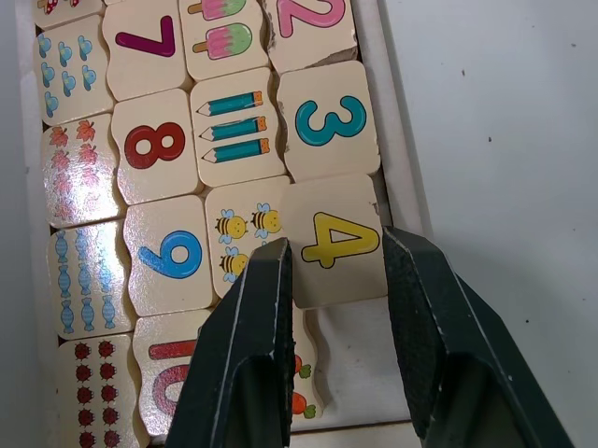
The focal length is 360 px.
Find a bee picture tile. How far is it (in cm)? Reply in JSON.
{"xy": [88, 259], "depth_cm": 11.9}
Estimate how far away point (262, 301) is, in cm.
7.1
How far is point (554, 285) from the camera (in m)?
0.10
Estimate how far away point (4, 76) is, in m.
0.14
